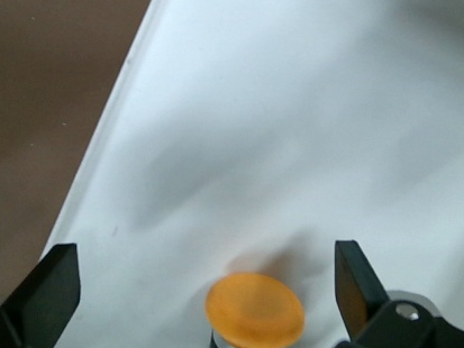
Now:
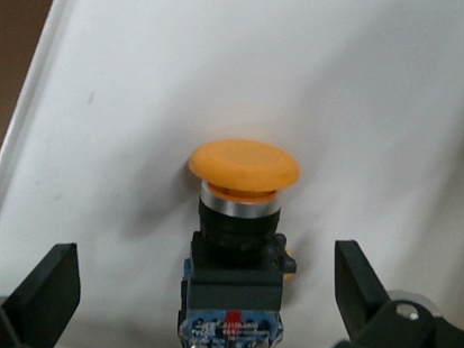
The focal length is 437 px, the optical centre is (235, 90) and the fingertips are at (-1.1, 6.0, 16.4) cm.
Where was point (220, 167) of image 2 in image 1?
[233, 322]
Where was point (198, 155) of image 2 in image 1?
[212, 301]
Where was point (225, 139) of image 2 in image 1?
[235, 273]
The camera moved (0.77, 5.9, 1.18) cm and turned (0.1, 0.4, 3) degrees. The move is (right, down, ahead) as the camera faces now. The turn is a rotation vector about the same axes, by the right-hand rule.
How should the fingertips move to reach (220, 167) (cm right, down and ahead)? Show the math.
Same point in image 1: (233, 322)
Lens distortion: small
Corrected for the turn = (233, 322) rotated by (-0.1, -0.4, -3) degrees = (242, 323)
Parallax in y = 323 − 167 = 156 px
Pixels from centre = 323 − 90 = 233 px
Depth = (focal length × move down − pixels from centre × move ahead) / parallax = (437 × 5.9 − 233 × 1.18) / 156 = (2578.3 − 274.94) / 156 = 2303.36 / 156 = 14.8 cm
Right of the camera = (x − centre x) × depth / focal length = (220 − 235) × 14.8 / 437 = -0.5 cm
Down from the camera = (y − centre y) × depth / focal length = (167 − 90) × 14.8 / 437 = 2.6 cm
From the fingertips = (right, down, depth) − fingertips = (-0.5, 2.6, 14.8) − (-1.1, 6.0, 16.4) = (0.6, -3.4, -1.6) cm
Is that point where the fingertips would close? no
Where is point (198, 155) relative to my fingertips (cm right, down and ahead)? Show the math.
Same point in image 1: (212, 301)
Lens distortion: small
Corrected for the turn = (212, 301) rotated by (-0.1, -0.4, -3) degrees = (220, 303)
Parallax in y = 303 − 155 = 148 px
Pixels from centre = 303 − 90 = 213 px
Depth = (focal length × move down − pixels from centre × move ahead) / parallax = (437 × 5.9 − 213 × 1.18) / 148 = (2578.3 − 251.34) / 148 = 2326.96 / 148 = 15.7 cm
Right of the camera = (x − centre x) × depth / focal length = (198 − 235) × 15.7 / 437 = -1.3 cm
Down from the camera = (y − centre y) × depth / focal length = (155 − 90) × 15.7 / 437 = 2.3 cm
From the fingertips = (right, down, depth) − fingertips = (-1.3, 2.3, 15.7) − (-1.1, 6.0, 16.4) = (-0.2, -3.7, -0.7) cm
Is that point where the fingertips would close? no
